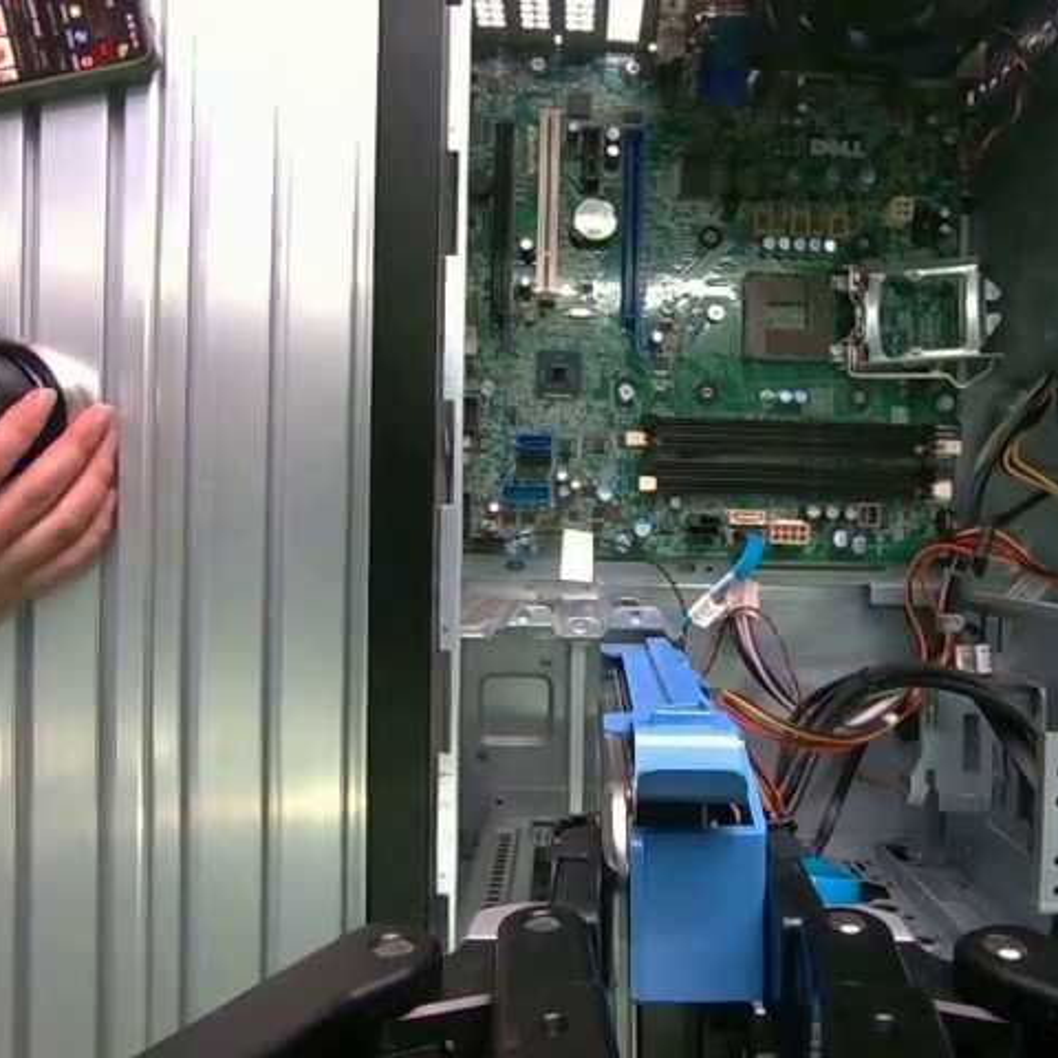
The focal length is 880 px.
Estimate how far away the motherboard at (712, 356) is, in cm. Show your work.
Actual span ~ 21.9 cm
Endpoints: (708, 555), (718, 101)
Apparent span = sqrt((718 - 708)**2 + (555 - 101)**2) = 454 px
Depth = focal length * actual span / apparent span = 880 * 21.9 / 454 = 42.4 cm
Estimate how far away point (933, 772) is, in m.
0.388
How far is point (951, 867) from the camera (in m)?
0.424
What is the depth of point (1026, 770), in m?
0.325
